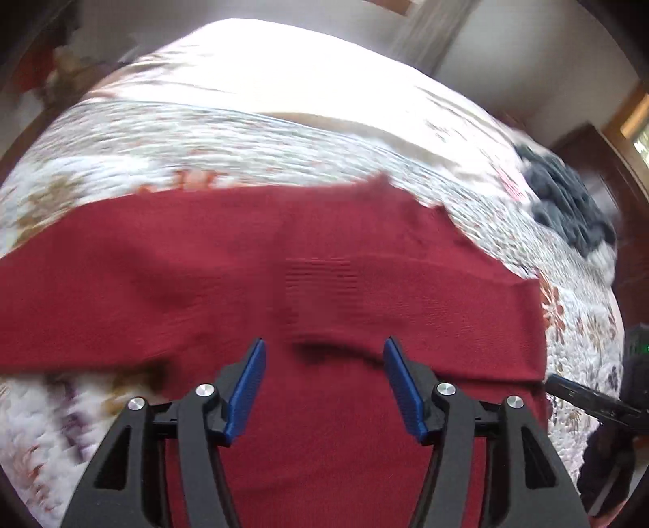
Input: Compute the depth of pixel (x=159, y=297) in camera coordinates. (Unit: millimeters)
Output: 156 mm.
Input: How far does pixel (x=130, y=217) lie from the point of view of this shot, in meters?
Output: 0.171 m.
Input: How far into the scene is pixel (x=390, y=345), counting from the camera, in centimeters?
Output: 10.7 cm.
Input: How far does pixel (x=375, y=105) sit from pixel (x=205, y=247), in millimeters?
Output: 533 mm.
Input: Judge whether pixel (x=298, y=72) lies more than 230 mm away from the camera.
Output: Yep.
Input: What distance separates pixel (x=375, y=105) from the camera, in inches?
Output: 19.1 in.
